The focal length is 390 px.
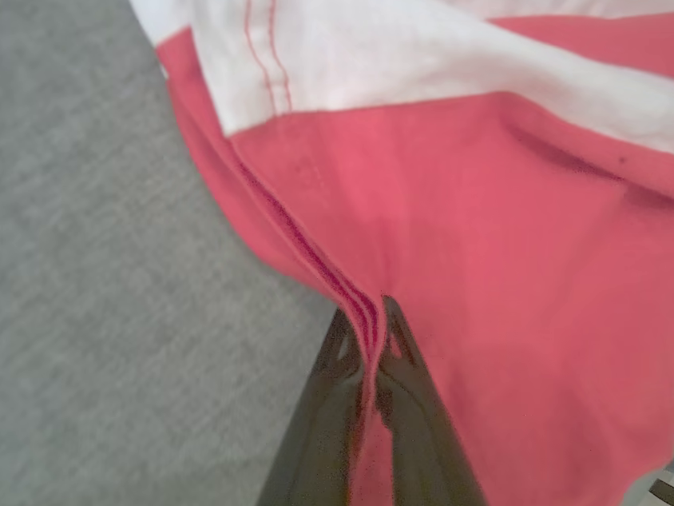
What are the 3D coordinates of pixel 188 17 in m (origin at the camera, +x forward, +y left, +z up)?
(0.085, 0.031, 0.049)

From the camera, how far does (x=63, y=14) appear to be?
84 mm

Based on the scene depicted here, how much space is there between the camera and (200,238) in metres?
0.095

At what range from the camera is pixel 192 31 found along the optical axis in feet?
0.282

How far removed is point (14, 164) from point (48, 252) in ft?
0.061

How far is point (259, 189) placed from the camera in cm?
9.0

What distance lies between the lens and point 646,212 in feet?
0.443

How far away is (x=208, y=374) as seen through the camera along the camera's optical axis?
0.322ft

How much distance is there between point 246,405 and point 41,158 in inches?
2.84

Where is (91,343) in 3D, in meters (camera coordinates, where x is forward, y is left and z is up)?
(0.089, 0.055, -0.020)

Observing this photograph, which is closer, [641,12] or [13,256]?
[13,256]

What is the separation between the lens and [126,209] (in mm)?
89

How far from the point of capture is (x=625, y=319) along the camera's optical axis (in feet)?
0.445

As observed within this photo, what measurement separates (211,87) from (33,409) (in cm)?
8.0

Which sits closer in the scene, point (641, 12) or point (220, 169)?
point (220, 169)

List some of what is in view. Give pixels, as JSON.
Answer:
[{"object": "fabric", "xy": [537, 233]}]

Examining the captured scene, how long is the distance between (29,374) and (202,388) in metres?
0.036
